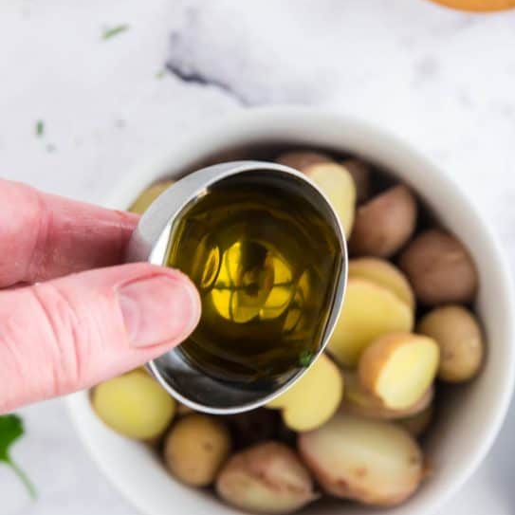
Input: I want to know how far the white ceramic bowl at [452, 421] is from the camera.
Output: Around 61.7 centimeters.
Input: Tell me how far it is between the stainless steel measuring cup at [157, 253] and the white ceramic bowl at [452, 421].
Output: Around 14.9 centimeters.
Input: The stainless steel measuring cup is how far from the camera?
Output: Around 51.0 centimeters.
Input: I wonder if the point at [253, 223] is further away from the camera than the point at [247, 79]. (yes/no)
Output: No.
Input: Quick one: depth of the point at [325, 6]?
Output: Around 64.6 centimeters.
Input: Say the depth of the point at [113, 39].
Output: Around 64.7 centimeters.
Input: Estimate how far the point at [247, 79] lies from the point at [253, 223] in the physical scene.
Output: Around 11.8 centimeters.
